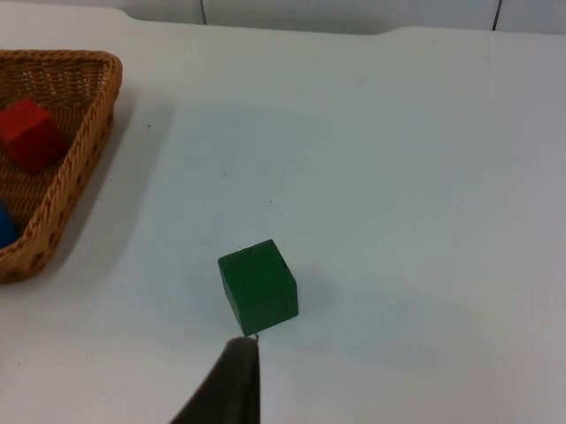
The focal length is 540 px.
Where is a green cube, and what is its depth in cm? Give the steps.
Pixel: (260, 284)
Opposite edges: (244, 249), (275, 324)
Size in the image = sqrt((275 - 244)**2 + (324 - 249)**2) = 81 px
Actual size ~ 6.5 cm
Depth = focal length * actual size / size in the image = 540 * 6.5 / 81 = 43.3 cm
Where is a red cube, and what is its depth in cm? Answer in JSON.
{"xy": [32, 141], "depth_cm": 53.7}
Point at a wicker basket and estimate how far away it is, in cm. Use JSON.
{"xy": [75, 84], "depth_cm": 61.7}
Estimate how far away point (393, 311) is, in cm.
44.3
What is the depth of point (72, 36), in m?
0.751
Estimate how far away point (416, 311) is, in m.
0.441
